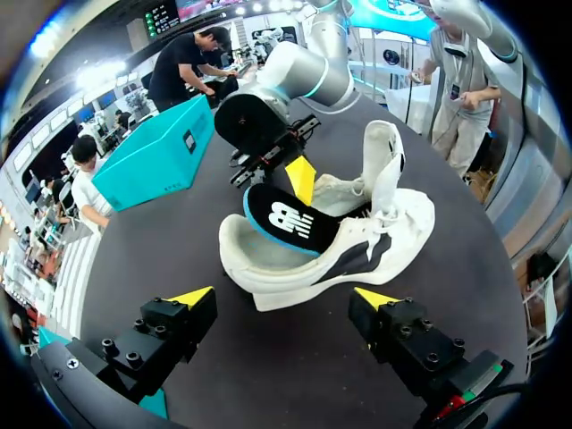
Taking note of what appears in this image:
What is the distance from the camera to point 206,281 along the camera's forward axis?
251 mm

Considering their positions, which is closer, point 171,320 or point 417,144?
point 171,320

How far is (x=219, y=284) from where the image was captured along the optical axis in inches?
9.66

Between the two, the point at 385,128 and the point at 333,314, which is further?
the point at 333,314

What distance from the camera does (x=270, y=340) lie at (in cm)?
19.1

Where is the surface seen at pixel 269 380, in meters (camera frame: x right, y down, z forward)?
(-0.017, 0.186, 0.159)

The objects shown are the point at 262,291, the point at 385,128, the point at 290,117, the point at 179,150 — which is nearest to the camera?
the point at 385,128

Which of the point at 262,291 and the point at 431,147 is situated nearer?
the point at 262,291

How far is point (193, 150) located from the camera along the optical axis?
0.43 m

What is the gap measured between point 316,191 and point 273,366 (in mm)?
205

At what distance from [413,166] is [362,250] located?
0.31m

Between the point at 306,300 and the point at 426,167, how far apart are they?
1.282ft

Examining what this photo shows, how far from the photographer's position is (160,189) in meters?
0.38

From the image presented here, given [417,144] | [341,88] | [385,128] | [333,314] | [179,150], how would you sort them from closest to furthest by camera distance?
[385,128]
[333,314]
[341,88]
[179,150]
[417,144]

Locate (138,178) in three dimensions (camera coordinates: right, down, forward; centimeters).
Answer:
(-34.4, -9.6, 34.4)

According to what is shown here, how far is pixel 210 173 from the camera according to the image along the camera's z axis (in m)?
0.42

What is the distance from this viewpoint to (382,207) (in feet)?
0.49

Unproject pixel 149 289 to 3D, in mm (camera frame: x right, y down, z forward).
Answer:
(-232, 121, 249)

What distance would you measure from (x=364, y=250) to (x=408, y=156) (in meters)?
0.34

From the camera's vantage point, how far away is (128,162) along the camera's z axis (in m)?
0.30

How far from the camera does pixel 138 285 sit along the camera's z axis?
0.834ft

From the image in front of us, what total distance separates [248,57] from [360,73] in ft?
9.53

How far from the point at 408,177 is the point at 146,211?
60.5cm
